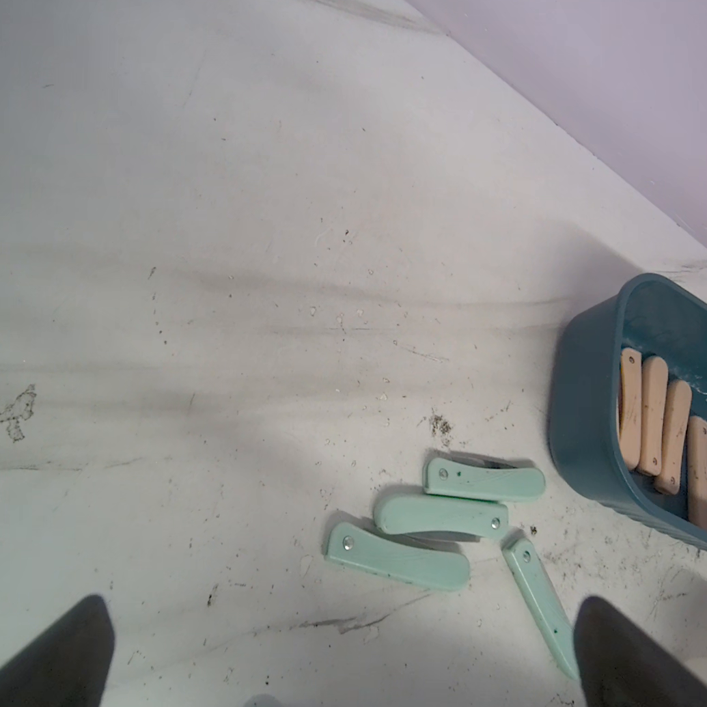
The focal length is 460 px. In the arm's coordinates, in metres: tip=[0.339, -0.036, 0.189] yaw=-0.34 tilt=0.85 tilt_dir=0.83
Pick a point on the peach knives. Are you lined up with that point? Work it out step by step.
Peach knives: at (650, 421)
Spot straight below the gripper: (220, 555)
Offset right in the picture ≈ 0.337 m
Offset up in the picture ≈ 0.087 m
Picture right, in the arm's axes = (cos(yaw), sin(yaw)) = (cos(-0.34), sin(-0.34)) = (0.943, -0.333)
Picture up, in the arm's axes = (-sin(yaw), cos(yaw)) = (0.333, 0.943)
Move = offset right × picture right + offset up × picture up = 0.337 × (0.943, -0.333) + 0.087 × (0.333, 0.943) = (0.347, -0.030) m
Goal = tip + move = (0.339, -0.036) + (0.347, -0.030) = (0.686, -0.066) m
Length of the move = √(0.347² + (-0.030)²) = 0.348 m
Lined up (within 0.02 m)? 0.348 ≥ 0.02, so no
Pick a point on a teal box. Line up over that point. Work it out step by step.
Teal box: at (578, 421)
Spot straight below the gripper: (220, 555)
Offset right in the picture ≈ 0.229 m
Offset up in the picture ≈ 0.077 m
Picture right, in the arm's axes = (cos(yaw), sin(yaw)) = (cos(-0.34), sin(-0.34)) = (0.943, -0.333)
Picture up, in the arm's axes = (-sin(yaw), cos(yaw)) = (0.333, 0.943)
Move = offset right × picture right + offset up × picture up = 0.229 × (0.943, -0.333) + 0.077 × (0.333, 0.943) = (0.242, -0.004) m
Goal = tip + move = (0.339, -0.036) + (0.242, -0.004) = (0.581, -0.040) m
Length of the move = √(0.242² + (-0.004)²) = 0.242 m
Lined up before moving (within 0.02 m)? 0.242 ≥ 0.02, so no
